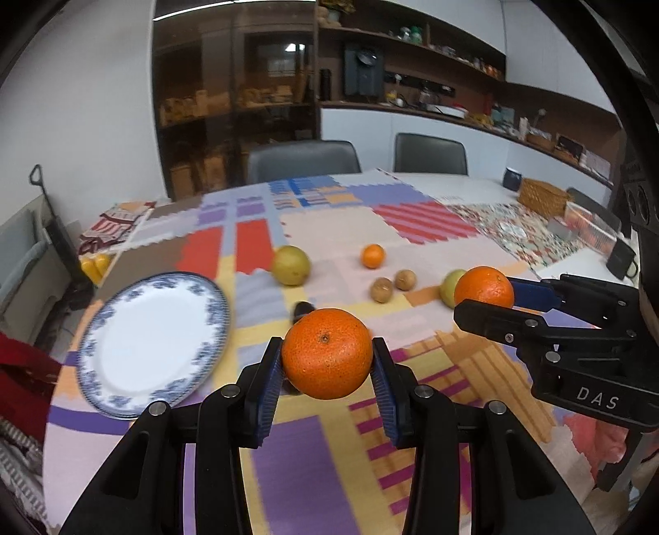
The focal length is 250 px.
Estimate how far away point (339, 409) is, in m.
0.188
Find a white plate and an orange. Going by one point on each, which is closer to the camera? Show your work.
White plate: pixel (152, 344), depth ≈ 22.4 cm
Orange: pixel (325, 350), depth ≈ 9.6 cm
Comparison: 9.6 < 22.4
Answer: orange
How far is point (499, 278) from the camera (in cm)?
12.3
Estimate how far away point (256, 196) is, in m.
0.579
